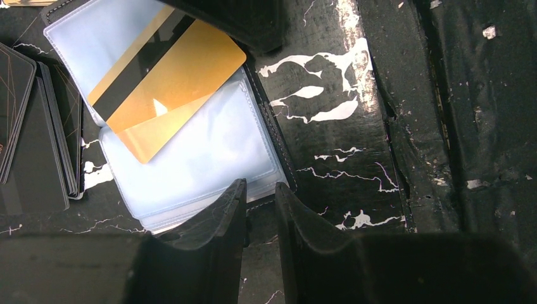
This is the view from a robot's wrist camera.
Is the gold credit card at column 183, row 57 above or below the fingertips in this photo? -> above
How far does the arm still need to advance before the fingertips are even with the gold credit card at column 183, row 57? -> approximately 0.053 m
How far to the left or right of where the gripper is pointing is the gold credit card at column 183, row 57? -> 0.041 m to the left
